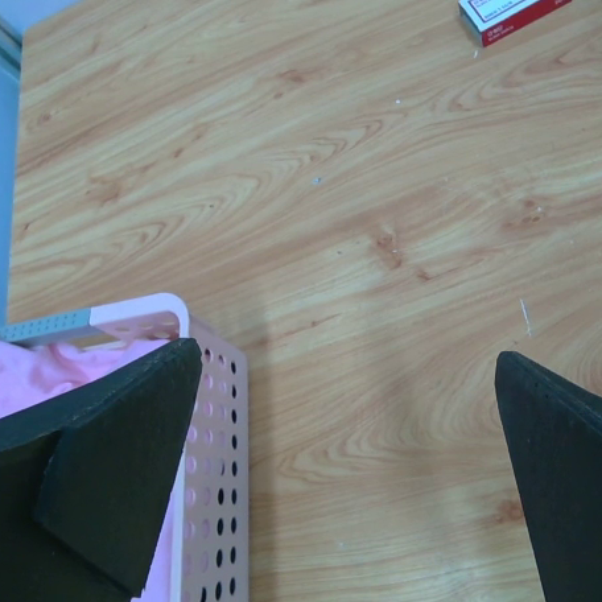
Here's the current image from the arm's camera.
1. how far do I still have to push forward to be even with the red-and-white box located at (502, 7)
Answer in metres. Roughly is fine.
0.30 metres
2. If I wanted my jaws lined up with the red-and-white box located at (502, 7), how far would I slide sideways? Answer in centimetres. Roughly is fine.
10 centimetres right
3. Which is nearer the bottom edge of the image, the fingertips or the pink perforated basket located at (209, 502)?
the pink perforated basket located at (209, 502)
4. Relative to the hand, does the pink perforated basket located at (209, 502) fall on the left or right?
left
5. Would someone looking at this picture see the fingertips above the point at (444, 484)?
yes
